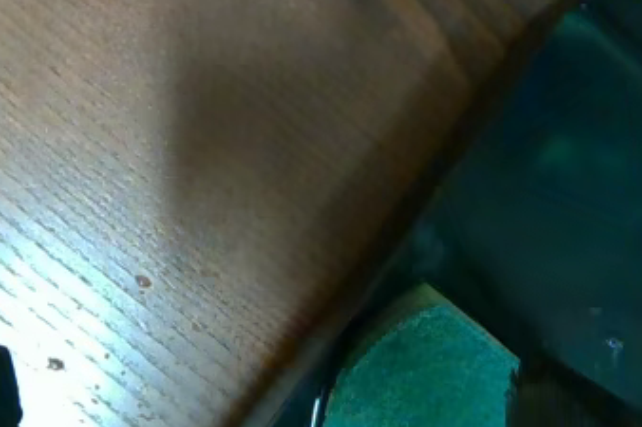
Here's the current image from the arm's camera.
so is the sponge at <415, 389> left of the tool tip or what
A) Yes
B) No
B
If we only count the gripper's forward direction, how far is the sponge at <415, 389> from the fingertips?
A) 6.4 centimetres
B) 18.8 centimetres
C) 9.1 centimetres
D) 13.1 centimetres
A
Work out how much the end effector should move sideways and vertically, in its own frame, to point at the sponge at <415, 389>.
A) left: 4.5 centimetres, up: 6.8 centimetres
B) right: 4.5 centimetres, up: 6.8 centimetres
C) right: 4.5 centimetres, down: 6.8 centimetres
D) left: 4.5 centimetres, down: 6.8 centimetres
C
